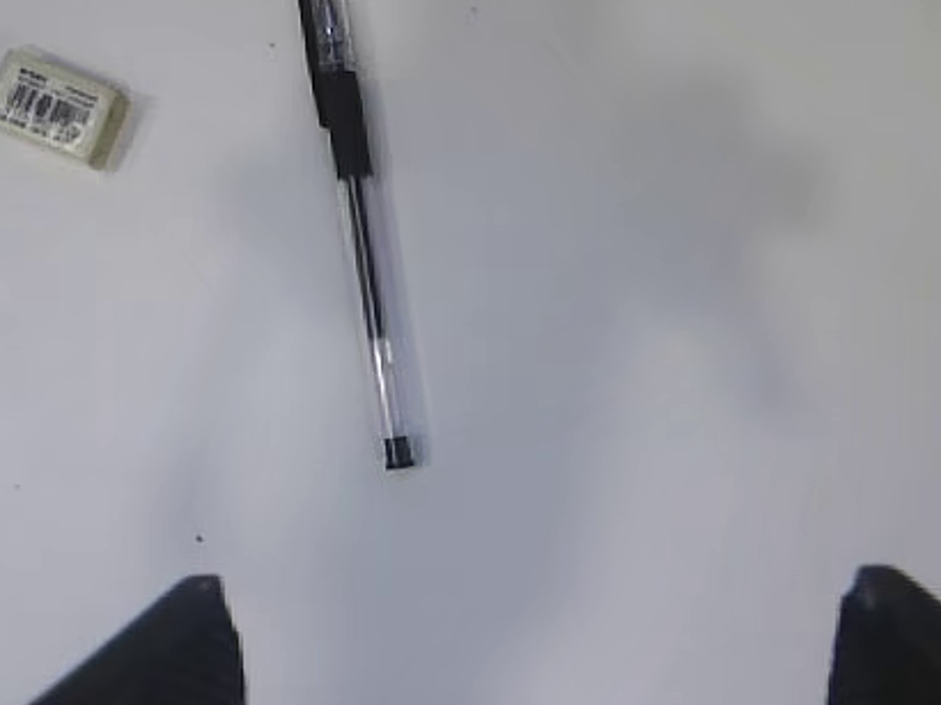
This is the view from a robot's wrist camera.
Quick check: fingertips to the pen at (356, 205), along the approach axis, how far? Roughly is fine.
21 cm forward.
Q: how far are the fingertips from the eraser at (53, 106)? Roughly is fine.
Around 25 cm to the eraser at (53, 106).
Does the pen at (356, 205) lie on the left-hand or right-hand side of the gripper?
left
